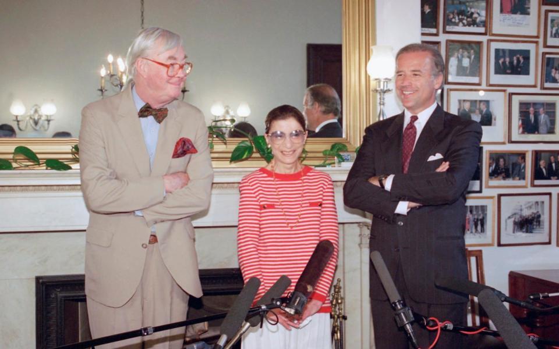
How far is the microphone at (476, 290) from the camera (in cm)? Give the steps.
Opposite edges: (434, 284), (538, 306)
Actual size across the view ≈ 23.5 cm
Size in pixels = √((538 − 434)² + (306 − 284)²) = 106 px
Focal length ≈ 560 px
Depth = focal length × actual size ÷ size in pixels = 560 × 23.5 ÷ 106 = 124.2 cm
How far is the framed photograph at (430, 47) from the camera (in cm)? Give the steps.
Opposite edges: (421, 43), (440, 43)
Actual size across the view ≈ 13.5 cm
Size in pixels = 440 − 421 = 19 px
Depth = focal length × actual size ÷ size in pixels = 560 × 13.5 ÷ 19 = 397.9 cm
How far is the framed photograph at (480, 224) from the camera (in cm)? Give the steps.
Opposite edges: (480, 196), (480, 246)
Actual size across the view ≈ 36.5 cm
Size in pixels = 246 − 196 = 50 px
Depth = focal length × actual size ÷ size in pixels = 560 × 36.5 ÷ 50 = 408.8 cm
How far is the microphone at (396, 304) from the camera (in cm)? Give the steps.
Opposite edges: (376, 251), (417, 348)
Actual size across the view ≈ 22.0 cm
Size in pixels = √((417 − 376)² + (348 − 251)²) = 105 px
Depth = focal length × actual size ÷ size in pixels = 560 × 22.0 ÷ 105 = 117.3 cm
